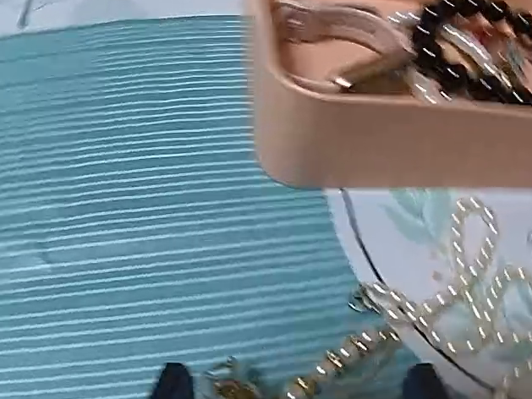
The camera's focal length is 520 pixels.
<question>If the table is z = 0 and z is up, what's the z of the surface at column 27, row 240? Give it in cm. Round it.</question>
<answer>0cm</answer>
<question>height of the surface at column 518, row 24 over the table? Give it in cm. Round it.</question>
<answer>2cm</answer>
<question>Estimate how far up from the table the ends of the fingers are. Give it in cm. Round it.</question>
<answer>2cm</answer>
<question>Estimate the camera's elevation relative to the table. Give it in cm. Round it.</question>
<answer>15cm</answer>
